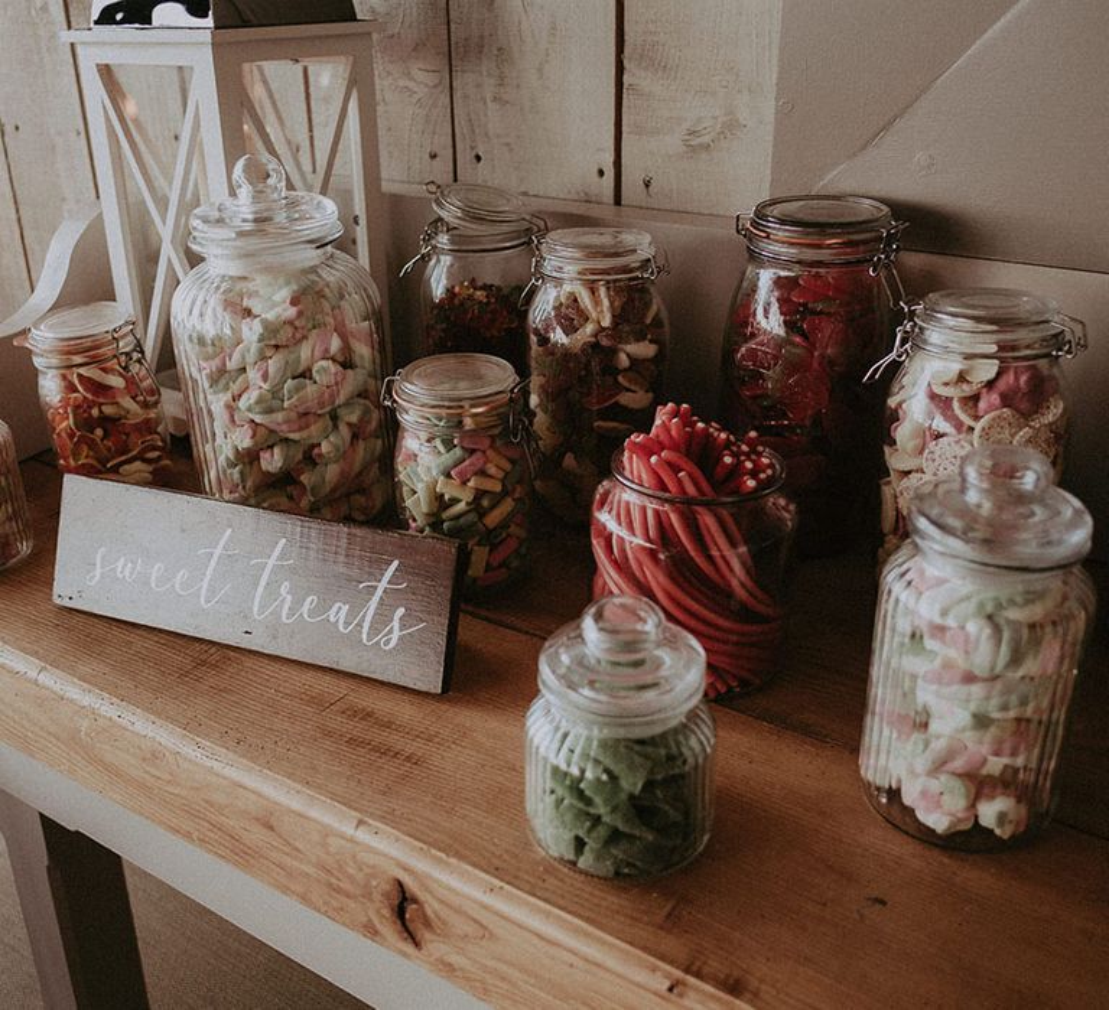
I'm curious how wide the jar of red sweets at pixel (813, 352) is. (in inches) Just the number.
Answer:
3.9
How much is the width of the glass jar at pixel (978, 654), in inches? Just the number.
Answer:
3.8
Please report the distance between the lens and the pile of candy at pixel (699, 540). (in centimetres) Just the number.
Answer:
94.3
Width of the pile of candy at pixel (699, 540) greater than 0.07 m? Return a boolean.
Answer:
true
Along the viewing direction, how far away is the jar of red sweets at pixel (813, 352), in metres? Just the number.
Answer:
1.053
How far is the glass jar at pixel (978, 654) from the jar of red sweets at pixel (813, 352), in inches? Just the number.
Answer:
11.1
